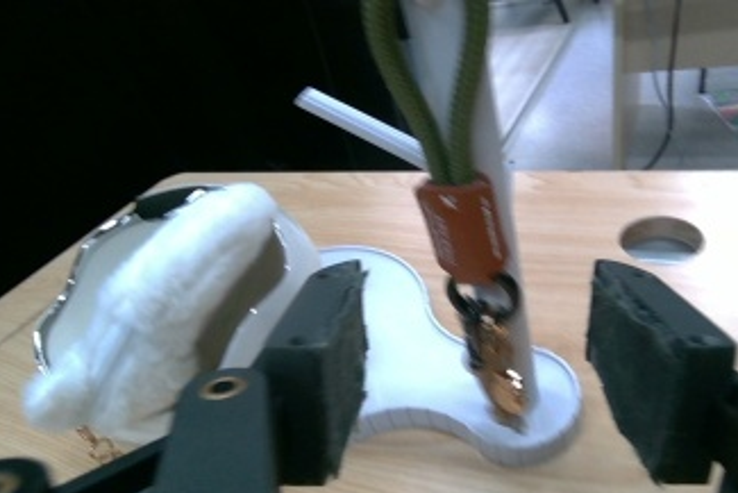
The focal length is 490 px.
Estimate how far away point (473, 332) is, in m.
0.181
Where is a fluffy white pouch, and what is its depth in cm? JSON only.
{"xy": [107, 387], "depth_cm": 17.1}
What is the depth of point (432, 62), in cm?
12.9
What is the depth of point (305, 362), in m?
0.071
